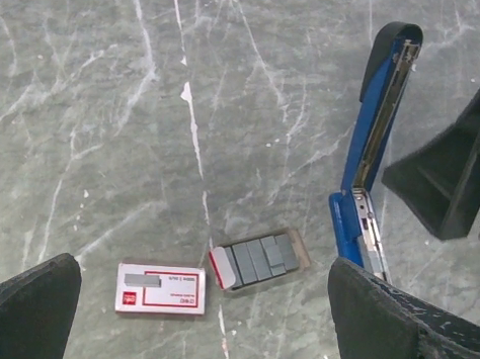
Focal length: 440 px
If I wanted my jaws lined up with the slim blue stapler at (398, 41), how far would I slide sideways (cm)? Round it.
Something like 13 centimeters to the right.
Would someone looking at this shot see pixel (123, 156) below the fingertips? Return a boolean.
False.
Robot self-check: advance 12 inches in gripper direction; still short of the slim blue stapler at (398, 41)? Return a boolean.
False
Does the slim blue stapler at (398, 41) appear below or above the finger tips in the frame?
In the frame, the slim blue stapler at (398, 41) is above the finger tips.
